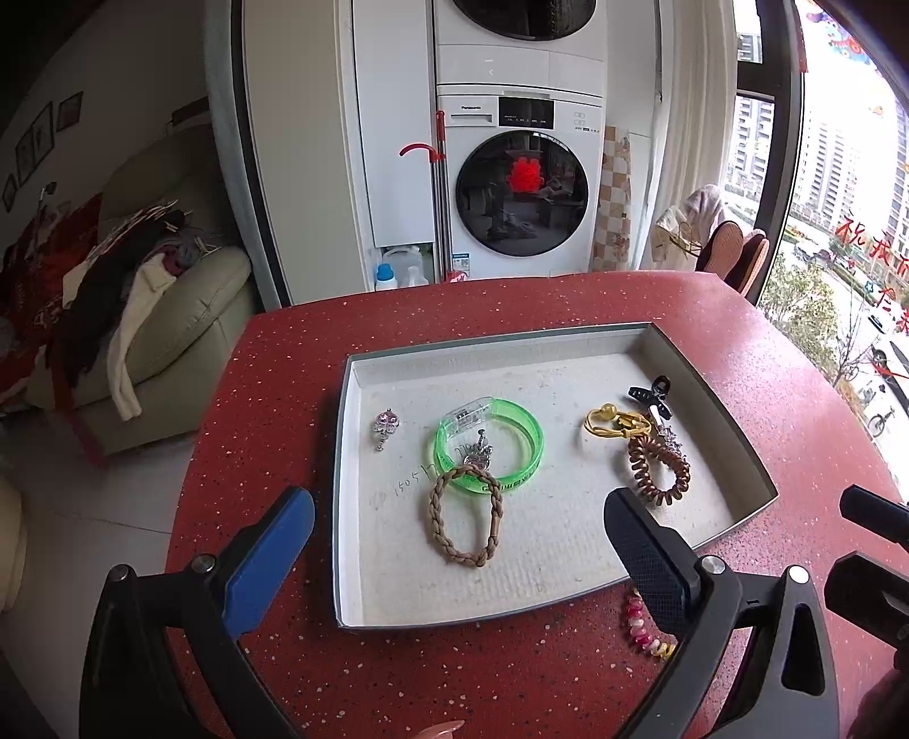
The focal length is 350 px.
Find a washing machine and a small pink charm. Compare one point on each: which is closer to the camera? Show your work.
Washing machine: pixel (523, 194), depth: about 108.9 cm
Small pink charm: pixel (387, 427), depth: about 25.7 cm
Depths: 25.7 < 108.9
Closer to the camera: small pink charm
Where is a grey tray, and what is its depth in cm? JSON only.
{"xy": [706, 395], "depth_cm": 24.2}
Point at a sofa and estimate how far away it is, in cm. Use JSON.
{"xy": [171, 319], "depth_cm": 61.2}
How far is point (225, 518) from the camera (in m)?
0.21
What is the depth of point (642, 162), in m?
1.13
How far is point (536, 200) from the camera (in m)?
1.11
